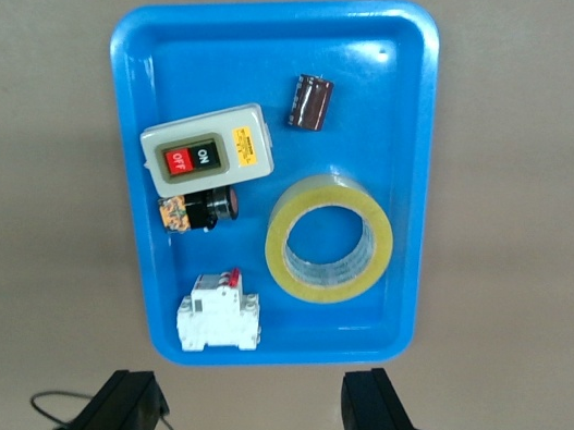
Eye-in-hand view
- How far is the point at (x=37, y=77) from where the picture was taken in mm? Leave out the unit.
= 368
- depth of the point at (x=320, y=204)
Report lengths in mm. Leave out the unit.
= 357
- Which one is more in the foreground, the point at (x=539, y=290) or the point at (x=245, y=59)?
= point at (x=245, y=59)
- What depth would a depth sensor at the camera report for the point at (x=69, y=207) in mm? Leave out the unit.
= 404
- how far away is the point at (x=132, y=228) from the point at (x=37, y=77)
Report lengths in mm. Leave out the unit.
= 156
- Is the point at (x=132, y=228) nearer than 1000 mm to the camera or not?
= yes
